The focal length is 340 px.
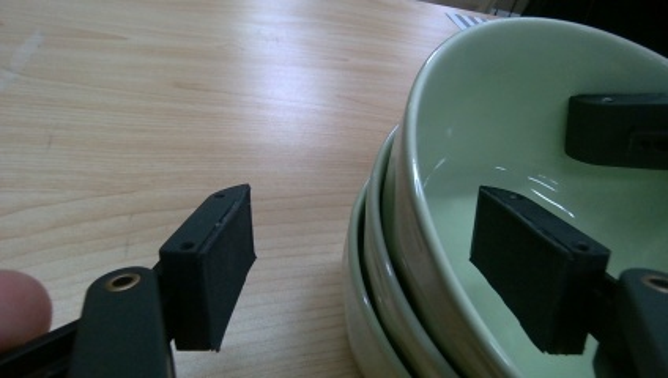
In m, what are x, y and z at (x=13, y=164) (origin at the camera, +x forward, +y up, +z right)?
(0.161, 0.012, -0.152)

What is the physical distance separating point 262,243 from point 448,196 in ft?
0.30

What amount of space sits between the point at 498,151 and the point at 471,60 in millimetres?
47

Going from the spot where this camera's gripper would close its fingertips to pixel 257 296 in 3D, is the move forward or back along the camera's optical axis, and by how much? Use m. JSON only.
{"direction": "forward", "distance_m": 0.037}

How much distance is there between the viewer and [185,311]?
0.232 ft

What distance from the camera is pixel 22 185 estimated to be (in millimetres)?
155

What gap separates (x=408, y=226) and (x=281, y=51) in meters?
0.26

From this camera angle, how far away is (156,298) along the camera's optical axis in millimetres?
61

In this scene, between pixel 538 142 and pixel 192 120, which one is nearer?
pixel 538 142

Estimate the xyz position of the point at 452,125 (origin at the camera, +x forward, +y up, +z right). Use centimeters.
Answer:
(11.2, 2.1, 3.9)

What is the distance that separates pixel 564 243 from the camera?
0.220 feet

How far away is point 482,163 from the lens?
0.13m

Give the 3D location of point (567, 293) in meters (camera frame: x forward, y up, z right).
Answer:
(0.066, -0.020, 0.046)

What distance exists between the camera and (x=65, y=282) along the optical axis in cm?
13.5

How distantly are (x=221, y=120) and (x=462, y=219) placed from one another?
0.518 feet

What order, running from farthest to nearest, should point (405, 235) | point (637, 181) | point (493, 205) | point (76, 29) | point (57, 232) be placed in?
point (76, 29)
point (57, 232)
point (637, 181)
point (493, 205)
point (405, 235)

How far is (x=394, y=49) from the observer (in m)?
0.35

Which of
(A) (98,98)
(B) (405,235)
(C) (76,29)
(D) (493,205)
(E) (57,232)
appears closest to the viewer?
(B) (405,235)

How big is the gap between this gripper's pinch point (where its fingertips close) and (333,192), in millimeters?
89

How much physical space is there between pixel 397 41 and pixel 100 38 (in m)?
0.27

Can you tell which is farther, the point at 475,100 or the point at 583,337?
the point at 475,100

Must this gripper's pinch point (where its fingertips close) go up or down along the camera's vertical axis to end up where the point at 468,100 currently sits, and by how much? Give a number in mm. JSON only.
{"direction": "up", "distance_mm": 35}

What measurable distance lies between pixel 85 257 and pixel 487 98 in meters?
0.17

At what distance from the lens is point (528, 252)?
0.249 feet

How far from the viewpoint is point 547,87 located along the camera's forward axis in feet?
0.36

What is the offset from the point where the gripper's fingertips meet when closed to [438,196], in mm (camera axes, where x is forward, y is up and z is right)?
(11, 5, 29)

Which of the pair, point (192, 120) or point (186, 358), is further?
point (192, 120)
